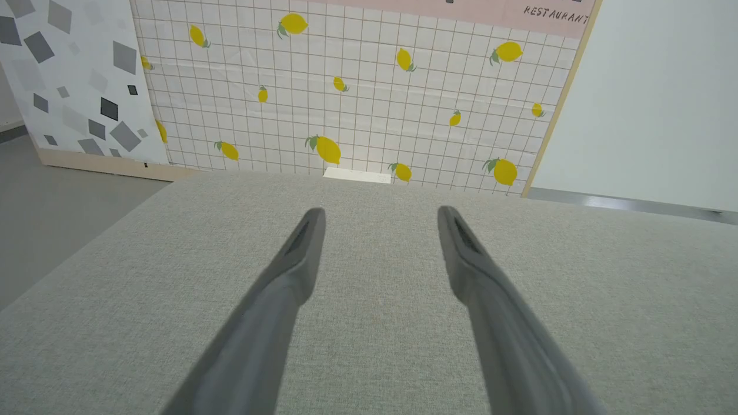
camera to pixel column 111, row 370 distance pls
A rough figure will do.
8 inches.
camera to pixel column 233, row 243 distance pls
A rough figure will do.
12 inches.
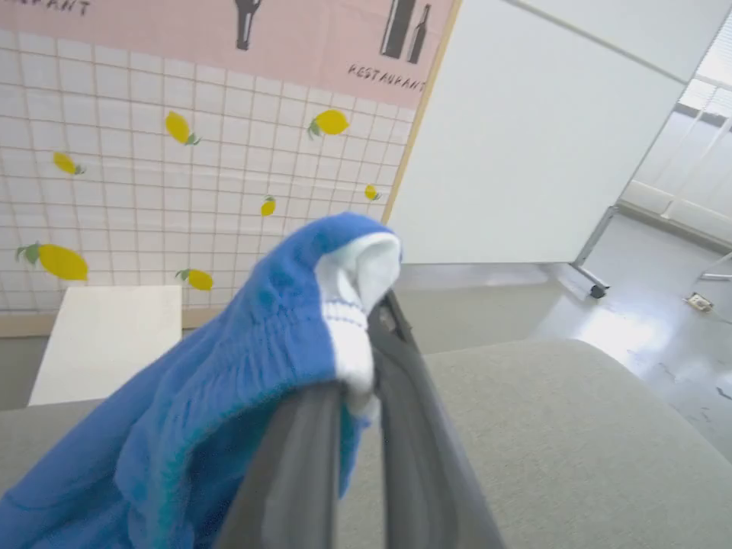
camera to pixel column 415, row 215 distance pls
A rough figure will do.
48 inches.
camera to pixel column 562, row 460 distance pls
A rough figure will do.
18 inches.
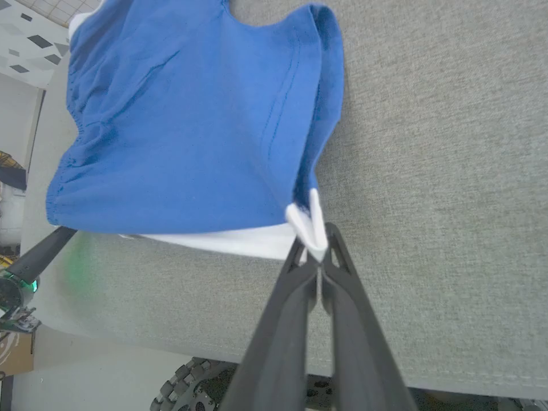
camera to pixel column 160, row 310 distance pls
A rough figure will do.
10 inches.
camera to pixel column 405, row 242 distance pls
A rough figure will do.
5 inches.
